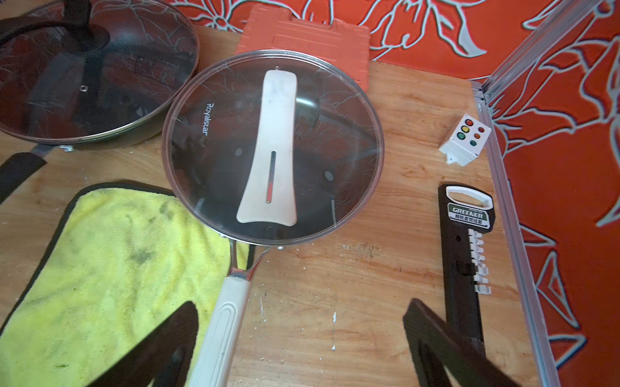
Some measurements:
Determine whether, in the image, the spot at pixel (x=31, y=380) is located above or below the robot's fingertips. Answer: below
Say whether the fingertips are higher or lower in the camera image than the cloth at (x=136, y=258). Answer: lower
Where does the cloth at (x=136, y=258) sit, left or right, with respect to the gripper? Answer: left
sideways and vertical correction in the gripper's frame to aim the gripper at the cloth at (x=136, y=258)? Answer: left 9.6 inches; down 5.4 inches
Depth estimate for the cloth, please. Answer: 12.4 inches
